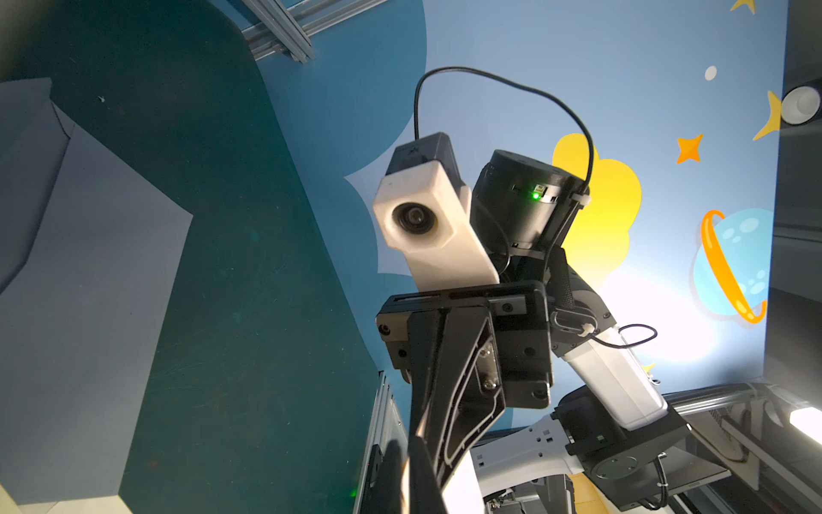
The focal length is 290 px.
### What horizontal-and-vertical displacement aligns the gripper with the grey-blue sheet at (89,267)?
Left by 0.209 meters, then up by 0.010 meters.

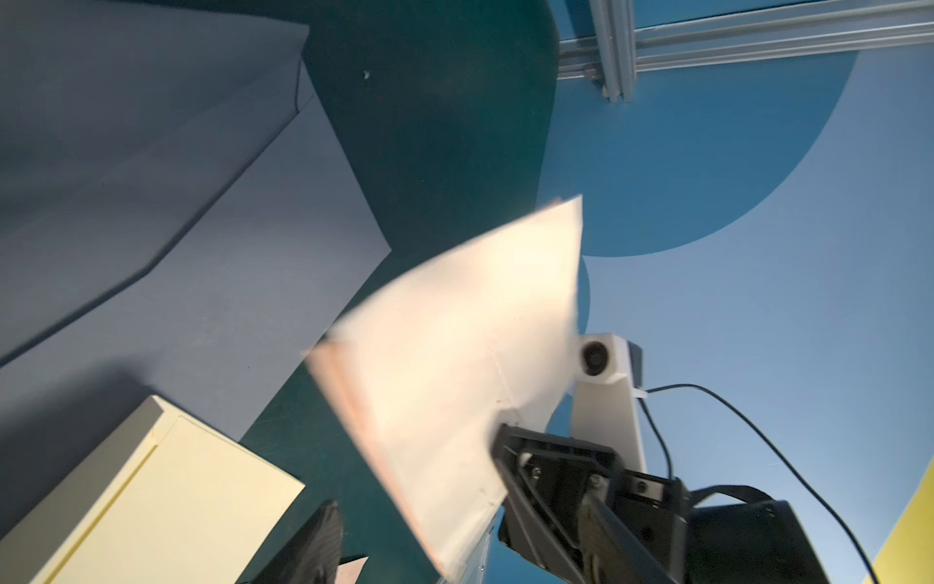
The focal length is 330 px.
### What horizontal-and-vertical displacement aligns the gripper with the larger cream envelope?
Left by 0.133 meters, then down by 0.043 meters.

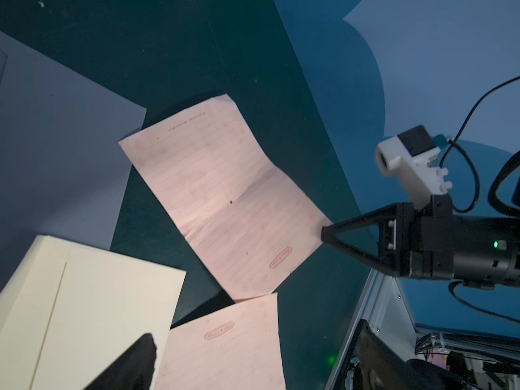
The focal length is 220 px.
### What horizontal-and-vertical displacement aligns the gripper with the grey-blue envelope at (33,135)?
Left by 0.165 meters, then up by 0.063 meters.

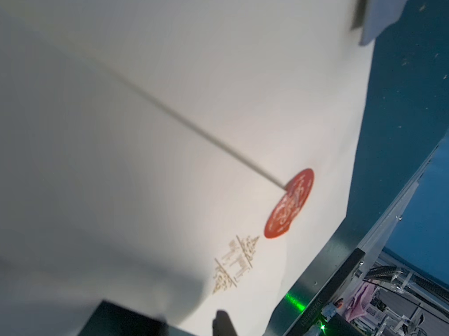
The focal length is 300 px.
### What horizontal-and-vertical displacement aligns the gripper with the envelope at (230,90)?
Right by 0.008 meters, then up by 0.070 meters.

